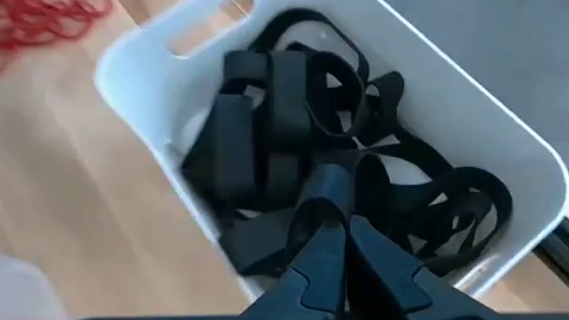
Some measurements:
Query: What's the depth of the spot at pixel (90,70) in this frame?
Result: Somewhere near 12.0 inches.
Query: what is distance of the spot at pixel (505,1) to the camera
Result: Somewhere near 51.8 inches.
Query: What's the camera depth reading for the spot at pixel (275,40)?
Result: 9.6 inches.
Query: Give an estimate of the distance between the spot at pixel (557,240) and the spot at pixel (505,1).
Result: It comes to 56.1 inches.
